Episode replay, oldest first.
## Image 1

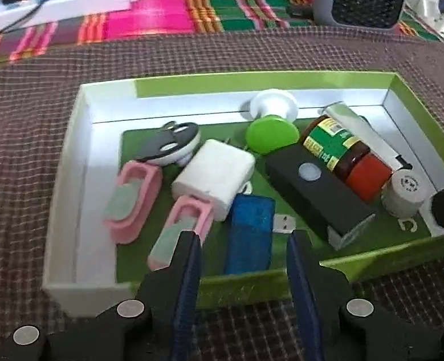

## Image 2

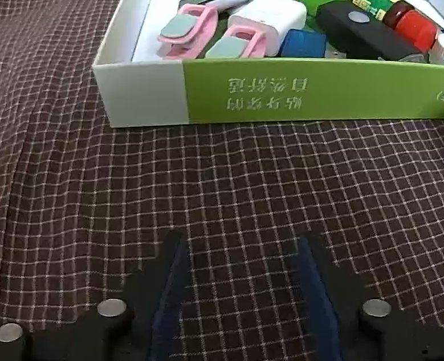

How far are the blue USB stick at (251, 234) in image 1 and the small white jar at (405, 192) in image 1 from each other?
9.8 cm
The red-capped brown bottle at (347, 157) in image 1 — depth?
19.1 cm
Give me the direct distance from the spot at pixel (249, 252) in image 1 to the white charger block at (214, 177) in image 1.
4.7 cm
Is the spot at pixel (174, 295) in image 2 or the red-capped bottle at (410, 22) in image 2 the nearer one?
The spot at pixel (174, 295) in image 2
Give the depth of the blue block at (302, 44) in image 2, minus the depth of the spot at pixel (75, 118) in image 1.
-2.7 cm
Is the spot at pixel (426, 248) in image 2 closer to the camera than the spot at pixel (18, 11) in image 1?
Yes
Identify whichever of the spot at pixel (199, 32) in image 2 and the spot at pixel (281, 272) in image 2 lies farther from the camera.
The spot at pixel (199, 32) in image 2
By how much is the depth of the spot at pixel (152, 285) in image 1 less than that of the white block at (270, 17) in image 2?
8.3 cm
